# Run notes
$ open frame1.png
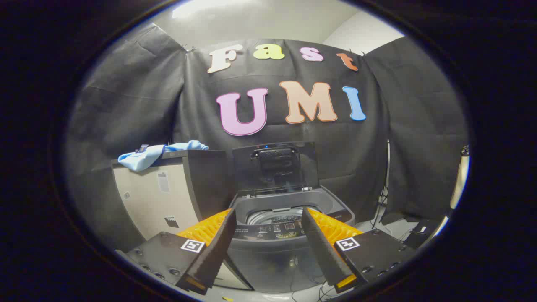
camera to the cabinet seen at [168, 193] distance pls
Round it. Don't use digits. twenty-five centimetres
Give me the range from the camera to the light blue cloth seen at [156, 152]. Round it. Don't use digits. twenty-two centimetres
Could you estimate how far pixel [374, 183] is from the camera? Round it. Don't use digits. seventy-seven centimetres
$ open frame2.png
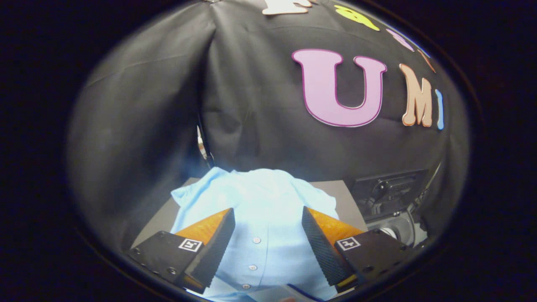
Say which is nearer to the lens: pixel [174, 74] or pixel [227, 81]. pixel [174, 74]
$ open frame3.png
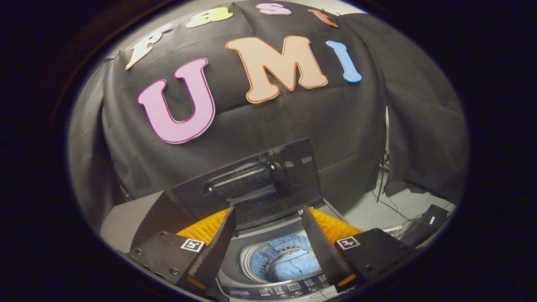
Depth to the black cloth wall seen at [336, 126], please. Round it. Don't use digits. fifty-one centimetres
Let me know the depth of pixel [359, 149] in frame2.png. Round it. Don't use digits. forty-one centimetres
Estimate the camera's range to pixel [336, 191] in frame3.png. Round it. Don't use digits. sixty-three centimetres
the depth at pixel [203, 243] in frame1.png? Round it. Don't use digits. six centimetres
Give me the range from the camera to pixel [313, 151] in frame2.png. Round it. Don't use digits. forty-five centimetres
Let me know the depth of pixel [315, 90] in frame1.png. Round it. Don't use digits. seventy-two centimetres
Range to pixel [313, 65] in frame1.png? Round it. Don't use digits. seventy-two centimetres
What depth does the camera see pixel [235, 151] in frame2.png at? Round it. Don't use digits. forty-six centimetres
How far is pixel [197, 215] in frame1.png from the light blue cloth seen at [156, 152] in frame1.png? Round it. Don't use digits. nineteen centimetres
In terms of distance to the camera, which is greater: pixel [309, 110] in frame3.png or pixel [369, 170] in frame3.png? pixel [369, 170] in frame3.png
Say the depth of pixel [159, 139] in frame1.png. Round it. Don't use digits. fifty-eight centimetres
